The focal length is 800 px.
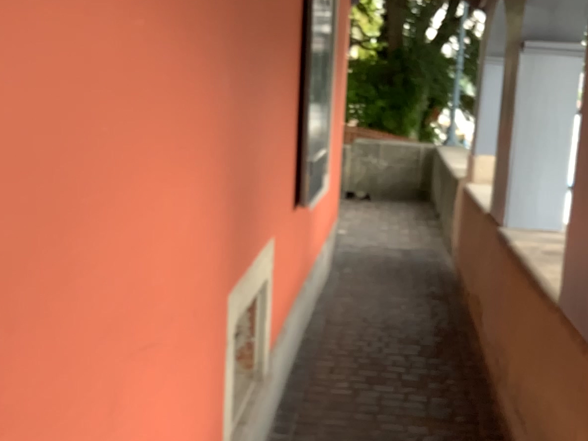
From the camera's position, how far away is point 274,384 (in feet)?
11.1

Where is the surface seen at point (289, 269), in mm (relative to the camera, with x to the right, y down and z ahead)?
(-21, 227, 3684)

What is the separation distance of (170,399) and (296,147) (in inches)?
82.5

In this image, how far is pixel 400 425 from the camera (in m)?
3.30

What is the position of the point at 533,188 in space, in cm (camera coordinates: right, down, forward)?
(124, -17, 410)

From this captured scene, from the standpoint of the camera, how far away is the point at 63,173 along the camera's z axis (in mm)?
1035

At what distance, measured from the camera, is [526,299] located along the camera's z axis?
3167 millimetres

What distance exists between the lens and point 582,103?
2401 millimetres

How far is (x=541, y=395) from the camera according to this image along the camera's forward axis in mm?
2722

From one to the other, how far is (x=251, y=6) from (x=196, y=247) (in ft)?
2.85

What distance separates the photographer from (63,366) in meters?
1.08

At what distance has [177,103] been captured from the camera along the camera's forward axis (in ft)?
5.18

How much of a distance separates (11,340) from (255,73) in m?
1.70

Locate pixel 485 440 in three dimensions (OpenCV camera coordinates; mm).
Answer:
(786, 901, 3208)

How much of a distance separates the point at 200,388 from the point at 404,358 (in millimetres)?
2376

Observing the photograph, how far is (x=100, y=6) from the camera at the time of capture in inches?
44.6
